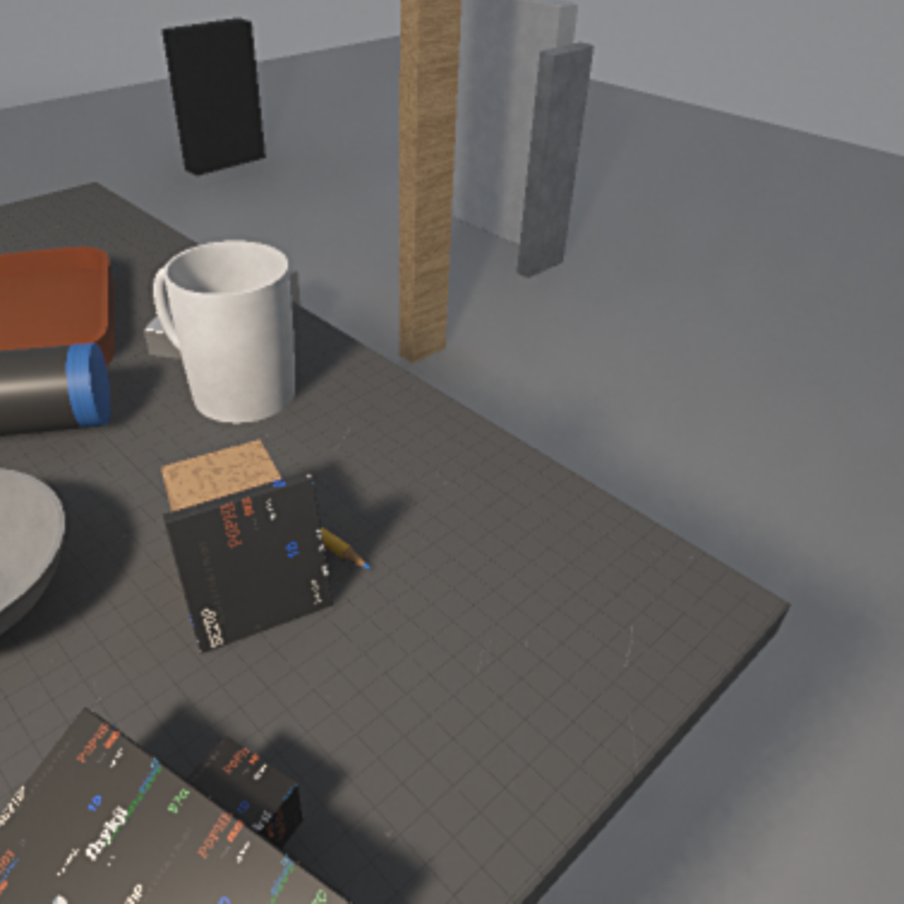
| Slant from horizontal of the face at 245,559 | 78 degrees |
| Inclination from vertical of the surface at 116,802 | 70 degrees |
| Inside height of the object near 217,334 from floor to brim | 10.2 centimetres |
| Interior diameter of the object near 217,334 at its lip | 8.2 centimetres |
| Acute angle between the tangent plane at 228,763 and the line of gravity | 90 degrees |
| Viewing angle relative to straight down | 51 degrees |
